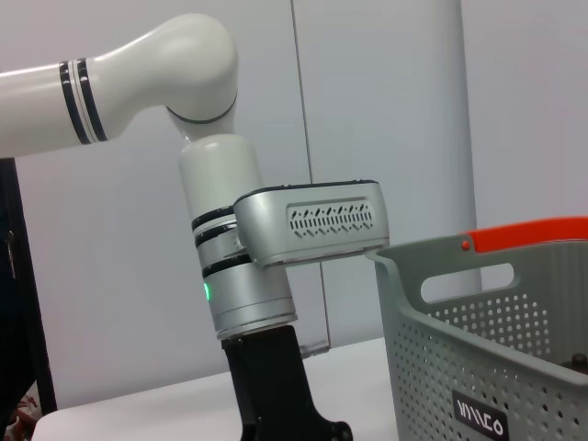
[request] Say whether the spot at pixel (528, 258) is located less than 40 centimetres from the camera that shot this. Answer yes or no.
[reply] No.
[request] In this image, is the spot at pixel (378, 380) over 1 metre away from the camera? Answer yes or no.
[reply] No.
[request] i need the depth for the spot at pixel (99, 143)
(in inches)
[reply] Around 28.9 inches.
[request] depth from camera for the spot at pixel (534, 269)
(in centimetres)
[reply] Around 57.9 centimetres.
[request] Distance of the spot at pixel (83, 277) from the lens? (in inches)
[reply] Around 29.4 inches.
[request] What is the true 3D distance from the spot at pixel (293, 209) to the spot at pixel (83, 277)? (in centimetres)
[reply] Around 47.3 centimetres.
